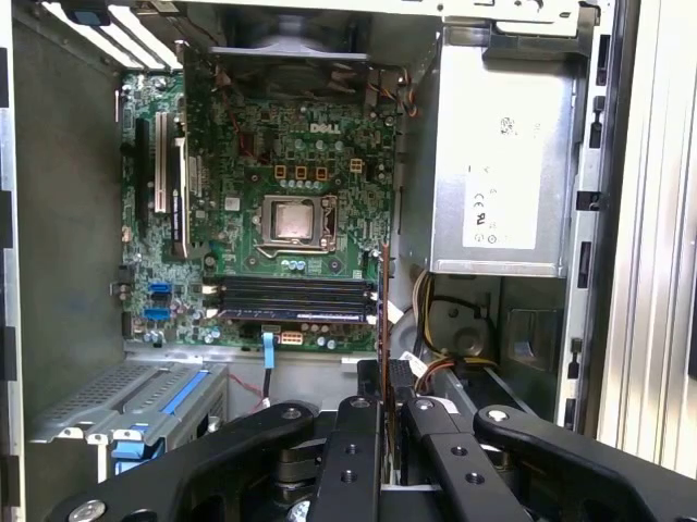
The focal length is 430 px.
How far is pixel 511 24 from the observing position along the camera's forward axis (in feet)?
0.745

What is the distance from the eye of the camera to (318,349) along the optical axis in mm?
404

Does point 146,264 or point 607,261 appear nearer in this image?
point 607,261

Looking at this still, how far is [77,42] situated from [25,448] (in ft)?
0.924

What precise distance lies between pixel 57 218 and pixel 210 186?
0.373ft

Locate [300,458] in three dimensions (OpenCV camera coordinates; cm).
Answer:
(-1.2, 4.8, 10.7)

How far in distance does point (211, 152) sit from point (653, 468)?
0.357m

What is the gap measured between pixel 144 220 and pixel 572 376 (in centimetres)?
35.9

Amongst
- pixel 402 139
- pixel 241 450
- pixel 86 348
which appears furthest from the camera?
pixel 402 139

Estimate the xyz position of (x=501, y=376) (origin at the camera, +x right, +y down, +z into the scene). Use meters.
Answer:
(0.135, 0.099, 0.380)

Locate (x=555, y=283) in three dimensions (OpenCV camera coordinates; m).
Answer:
(0.128, 0.011, 0.265)

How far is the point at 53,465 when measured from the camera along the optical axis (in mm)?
266

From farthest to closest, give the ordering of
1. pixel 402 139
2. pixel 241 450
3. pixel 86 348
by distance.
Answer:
pixel 402 139 > pixel 86 348 > pixel 241 450

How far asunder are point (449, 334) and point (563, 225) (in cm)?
18.9

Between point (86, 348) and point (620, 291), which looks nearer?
point (620, 291)

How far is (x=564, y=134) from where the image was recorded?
0.246m

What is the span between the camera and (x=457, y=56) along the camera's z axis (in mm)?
242

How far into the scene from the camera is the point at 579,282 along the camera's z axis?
0.806 feet

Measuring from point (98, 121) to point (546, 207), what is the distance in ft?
1.145

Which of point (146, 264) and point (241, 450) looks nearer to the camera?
point (241, 450)

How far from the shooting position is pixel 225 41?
0.253 meters

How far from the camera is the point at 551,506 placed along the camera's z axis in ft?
0.315

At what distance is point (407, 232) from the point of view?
1.156 feet
